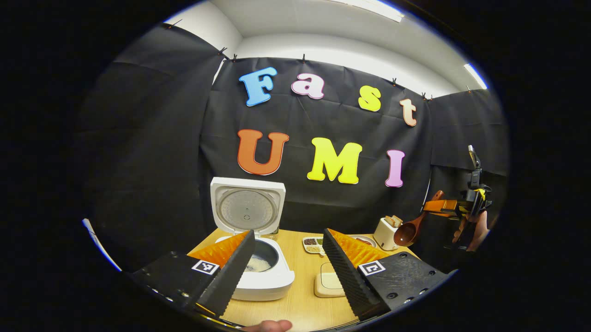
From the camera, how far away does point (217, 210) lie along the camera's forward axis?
1.299ft

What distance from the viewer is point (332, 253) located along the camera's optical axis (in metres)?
0.11

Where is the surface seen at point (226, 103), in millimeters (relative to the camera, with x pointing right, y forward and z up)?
(-447, 792, 469)

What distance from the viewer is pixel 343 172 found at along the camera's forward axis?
0.84m

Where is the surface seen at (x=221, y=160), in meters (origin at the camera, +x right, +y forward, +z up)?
(-0.443, 0.811, 0.049)

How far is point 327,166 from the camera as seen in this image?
2.778ft

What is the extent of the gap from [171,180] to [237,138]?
19.15 inches

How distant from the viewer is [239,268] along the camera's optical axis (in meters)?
0.09

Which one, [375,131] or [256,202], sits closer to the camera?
[256,202]

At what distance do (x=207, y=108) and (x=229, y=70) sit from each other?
368mm

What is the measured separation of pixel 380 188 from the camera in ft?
2.68

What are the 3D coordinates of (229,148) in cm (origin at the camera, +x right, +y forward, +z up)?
(-39.6, 82.0, 13.1)

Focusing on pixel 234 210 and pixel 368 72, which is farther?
pixel 368 72

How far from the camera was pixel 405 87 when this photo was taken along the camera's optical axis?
77.4 centimetres

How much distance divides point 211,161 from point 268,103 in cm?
53.8

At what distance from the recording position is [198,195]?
30.23 inches

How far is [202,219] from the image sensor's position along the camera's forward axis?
78.2 centimetres

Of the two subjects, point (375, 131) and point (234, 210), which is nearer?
point (234, 210)

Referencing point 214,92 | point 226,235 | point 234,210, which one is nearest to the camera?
point 234,210

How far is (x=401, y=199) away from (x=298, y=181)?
28.25 inches

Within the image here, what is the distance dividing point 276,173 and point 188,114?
66.5cm

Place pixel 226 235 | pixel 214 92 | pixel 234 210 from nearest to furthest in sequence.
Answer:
pixel 234 210
pixel 226 235
pixel 214 92

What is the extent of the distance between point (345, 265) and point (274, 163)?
0.79 metres
